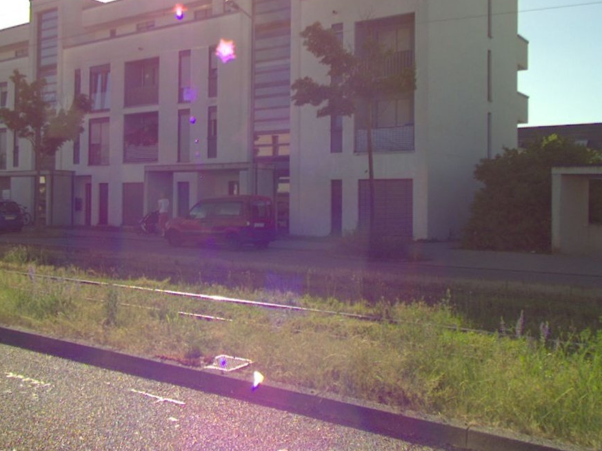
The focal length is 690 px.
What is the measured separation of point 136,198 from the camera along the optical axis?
34336 mm

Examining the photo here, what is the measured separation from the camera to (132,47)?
3417 centimetres

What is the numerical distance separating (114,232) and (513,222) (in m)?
16.7

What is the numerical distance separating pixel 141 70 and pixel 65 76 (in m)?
4.87

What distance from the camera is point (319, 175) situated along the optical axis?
28.7m

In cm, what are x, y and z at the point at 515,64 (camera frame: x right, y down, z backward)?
(1064, -794, -3626)

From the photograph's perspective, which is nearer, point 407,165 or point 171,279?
point 171,279

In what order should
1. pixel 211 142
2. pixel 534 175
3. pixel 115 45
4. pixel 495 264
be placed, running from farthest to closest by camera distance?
1. pixel 115 45
2. pixel 211 142
3. pixel 534 175
4. pixel 495 264

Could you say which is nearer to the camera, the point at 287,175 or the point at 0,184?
the point at 287,175

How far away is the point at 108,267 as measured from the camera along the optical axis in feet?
49.8

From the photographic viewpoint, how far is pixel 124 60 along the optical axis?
3446 cm

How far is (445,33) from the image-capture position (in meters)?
27.8

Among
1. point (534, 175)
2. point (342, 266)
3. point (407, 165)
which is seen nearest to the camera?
point (342, 266)

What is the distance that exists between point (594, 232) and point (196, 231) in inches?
513

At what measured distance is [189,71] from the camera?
32.2 meters

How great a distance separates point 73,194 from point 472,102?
19.6 m

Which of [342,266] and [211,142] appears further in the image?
[211,142]

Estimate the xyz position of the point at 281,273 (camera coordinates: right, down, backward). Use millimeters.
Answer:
(-431, 976, -14662)

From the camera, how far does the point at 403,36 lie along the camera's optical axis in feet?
93.0

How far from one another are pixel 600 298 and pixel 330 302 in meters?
4.50

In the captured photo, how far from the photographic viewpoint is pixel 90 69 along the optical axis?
3587cm

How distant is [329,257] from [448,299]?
934cm

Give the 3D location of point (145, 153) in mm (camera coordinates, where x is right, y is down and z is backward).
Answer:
(-7837, -3515, -33931)
